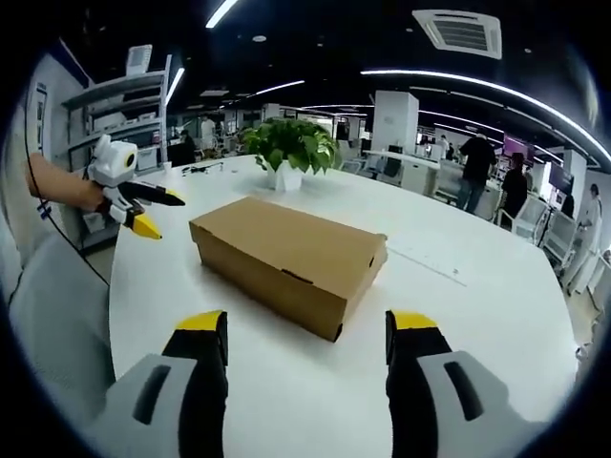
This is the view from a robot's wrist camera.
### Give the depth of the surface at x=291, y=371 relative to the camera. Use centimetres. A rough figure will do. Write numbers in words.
Nineteen centimetres.

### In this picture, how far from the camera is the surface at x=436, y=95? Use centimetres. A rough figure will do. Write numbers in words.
Three hundred sixty-five centimetres.

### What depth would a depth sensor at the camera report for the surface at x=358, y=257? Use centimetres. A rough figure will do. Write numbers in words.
Twenty-five centimetres.

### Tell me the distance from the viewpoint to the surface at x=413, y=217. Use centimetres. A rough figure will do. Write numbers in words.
Sixty-two centimetres.

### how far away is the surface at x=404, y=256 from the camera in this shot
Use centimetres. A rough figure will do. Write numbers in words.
Forty-one centimetres.

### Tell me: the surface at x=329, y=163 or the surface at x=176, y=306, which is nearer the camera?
The surface at x=176, y=306.

